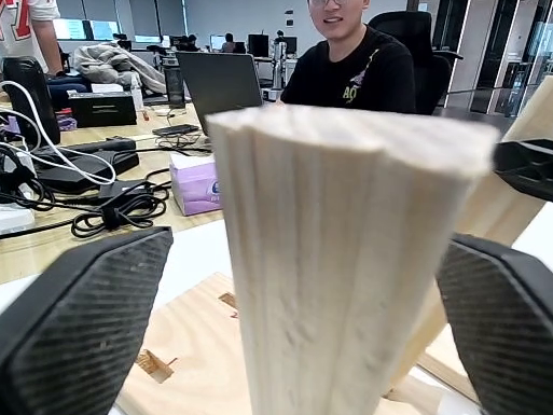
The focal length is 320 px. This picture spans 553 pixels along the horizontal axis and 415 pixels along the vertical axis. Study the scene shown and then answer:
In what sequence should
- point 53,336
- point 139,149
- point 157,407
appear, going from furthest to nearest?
point 139,149 > point 157,407 > point 53,336

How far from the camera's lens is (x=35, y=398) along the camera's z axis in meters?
0.051

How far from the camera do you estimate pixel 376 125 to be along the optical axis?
0.061m

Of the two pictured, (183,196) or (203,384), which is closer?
(203,384)

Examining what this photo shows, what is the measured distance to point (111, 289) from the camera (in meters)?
0.071

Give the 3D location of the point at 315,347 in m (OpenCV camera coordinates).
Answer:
(0.009, 0.031, 0.071)

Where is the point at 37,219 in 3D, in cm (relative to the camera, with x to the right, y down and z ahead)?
(-37.2, 2.0, 54.2)

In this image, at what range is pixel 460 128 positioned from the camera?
0.203ft

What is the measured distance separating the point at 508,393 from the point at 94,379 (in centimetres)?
8.0

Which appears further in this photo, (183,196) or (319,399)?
(183,196)

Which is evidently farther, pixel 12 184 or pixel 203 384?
pixel 12 184

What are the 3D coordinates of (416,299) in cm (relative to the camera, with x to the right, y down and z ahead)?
(2.6, 1.7, 5.8)

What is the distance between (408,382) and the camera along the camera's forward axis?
0.234 m

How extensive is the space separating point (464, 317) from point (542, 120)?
139mm

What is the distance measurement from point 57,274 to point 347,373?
63mm

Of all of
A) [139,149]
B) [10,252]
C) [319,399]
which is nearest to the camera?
[319,399]

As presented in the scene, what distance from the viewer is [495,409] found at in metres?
0.060

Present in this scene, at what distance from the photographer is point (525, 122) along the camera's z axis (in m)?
0.160

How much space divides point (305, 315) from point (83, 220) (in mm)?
559

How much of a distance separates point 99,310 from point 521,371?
0.265 feet

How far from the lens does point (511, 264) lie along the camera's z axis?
6.2 centimetres

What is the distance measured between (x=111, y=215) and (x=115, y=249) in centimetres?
49.3

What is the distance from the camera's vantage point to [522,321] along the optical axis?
5.5 centimetres
